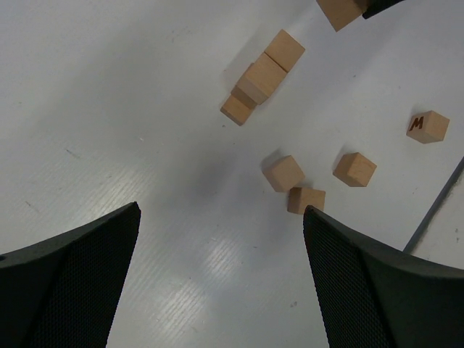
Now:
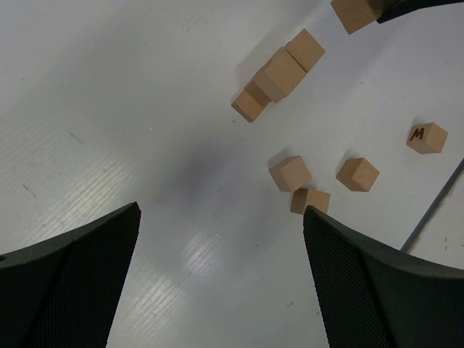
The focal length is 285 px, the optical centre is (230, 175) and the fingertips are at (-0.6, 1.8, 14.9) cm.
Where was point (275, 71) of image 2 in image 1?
[254, 74]
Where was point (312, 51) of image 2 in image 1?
[290, 51]
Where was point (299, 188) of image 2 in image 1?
[293, 188]
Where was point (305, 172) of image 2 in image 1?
[297, 171]
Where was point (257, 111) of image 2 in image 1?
[245, 114]
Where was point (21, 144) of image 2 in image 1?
[22, 164]
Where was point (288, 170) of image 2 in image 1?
[280, 170]
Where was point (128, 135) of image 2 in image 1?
[122, 148]
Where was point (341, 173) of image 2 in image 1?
[338, 169]
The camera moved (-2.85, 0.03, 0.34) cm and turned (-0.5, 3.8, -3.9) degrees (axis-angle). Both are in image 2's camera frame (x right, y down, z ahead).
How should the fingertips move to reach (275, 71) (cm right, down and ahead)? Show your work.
Same point in image 1: (254, 74)
Lens distortion: small
With the camera's turn undone = (254, 74) rotated by (0.5, -3.8, 3.9) degrees = (242, 73)
Parallax in x = 242 − 275 = -33 px
Pixels from centre = 242 − 230 = 12 px
Depth = (focal length × move right − pixels from centre × move ahead) / parallax = (285 × (-2.85) − 12 × 0.34) / (-33) = (-812.25 − 4.08) / (-33) = -816.33 / (-33) = 24.7 cm
Right of the camera = (x − centre x) × depth / focal length = (275 − 230) × 24.7 / 285 = 3.9 cm
Down from the camera = (y − centre y) × depth / focal length = (71 − 175) × 24.7 / 285 = -9.0 cm
Offset = (right, down, depth) − fingertips = (3.9, -9.0, 24.7) − (-0.6, 1.8, 14.9) = (4.5, -10.8, 9.8) cm
Between the fingers? no
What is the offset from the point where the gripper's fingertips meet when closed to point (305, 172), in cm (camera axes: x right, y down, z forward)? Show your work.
Same point in image 1: (297, 171)
Lens distortion: small
With the camera's turn undone = (297, 171) rotated by (0.5, -3.8, 3.9) degrees = (278, 172)
Parallax in x = 278 − 305 = -27 px
Pixels from centre = 278 − 230 = 48 px
Depth = (focal length × move right − pixels from centre × move ahead) / parallax = (285 × (-2.85) − 48 × 0.34) / (-27) = (-812.25 − 16.32) / (-27) = -828.57 / (-27) = 30.7 cm
Right of the camera = (x − centre x) × depth / focal length = (305 − 230) × 30.7 / 285 = 8.1 cm
Down from the camera = (y − centre y) × depth / focal length = (172 − 175) × 30.7 / 285 = -0.3 cm
Offset = (right, down, depth) − fingertips = (8.1, -0.3, 30.7) − (-0.6, 1.8, 14.9) = (8.7, -2.1, 15.8) cm
Between the fingers? no
